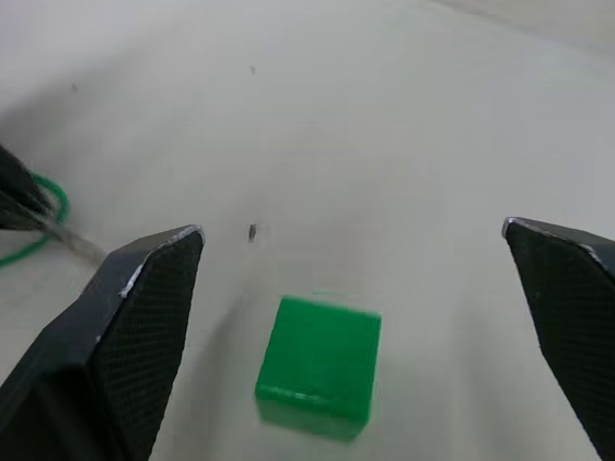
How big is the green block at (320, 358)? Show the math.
Actual span ≈ 3.2 cm
Opposite edges: (306, 430), (332, 306)
Apparent span = √((332 − 306)² + (430 − 306)²) = 127 px
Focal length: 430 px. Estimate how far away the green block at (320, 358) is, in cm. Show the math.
Distance from the camera = focal length × actual span ÷ apparent span = 430 × 3.2 ÷ 127 = 10.8 cm
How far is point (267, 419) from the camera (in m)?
0.111
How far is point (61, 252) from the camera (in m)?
0.150
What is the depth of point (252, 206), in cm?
16.5
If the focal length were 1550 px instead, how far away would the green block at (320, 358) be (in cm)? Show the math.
Distance from the camera = focal length × actual span ÷ apparent span = 1550 × 3.2 ÷ 127 = 39.1 cm
